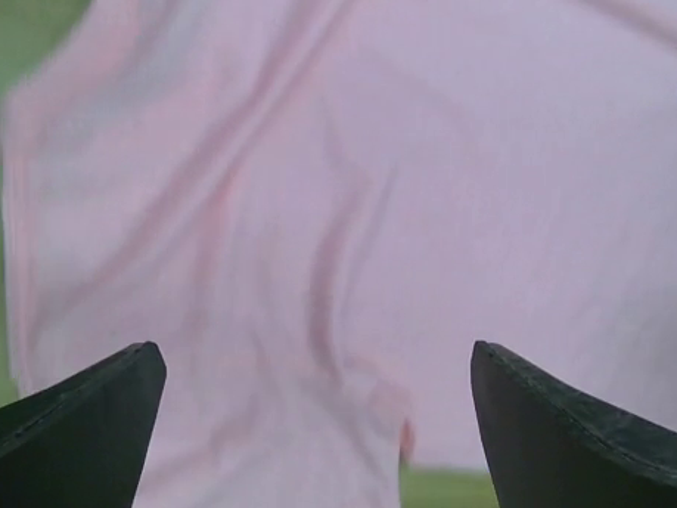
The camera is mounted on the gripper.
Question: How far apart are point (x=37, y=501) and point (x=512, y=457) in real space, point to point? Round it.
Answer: approximately 9 centimeters

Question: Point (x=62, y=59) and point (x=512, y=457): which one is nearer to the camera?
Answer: point (x=512, y=457)

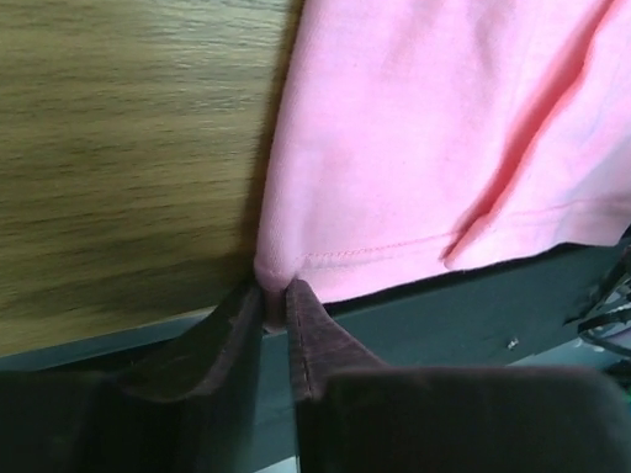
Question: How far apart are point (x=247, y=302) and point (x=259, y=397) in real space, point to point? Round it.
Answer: approximately 10 centimeters

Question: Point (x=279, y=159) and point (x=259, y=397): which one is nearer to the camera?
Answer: point (x=279, y=159)

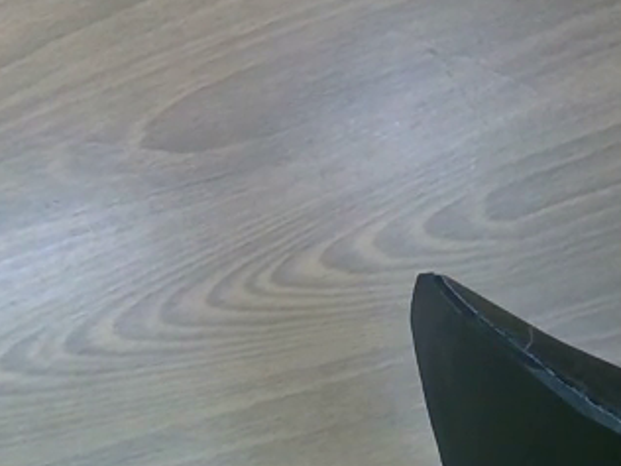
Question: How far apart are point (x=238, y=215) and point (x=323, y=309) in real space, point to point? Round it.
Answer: approximately 5 centimeters

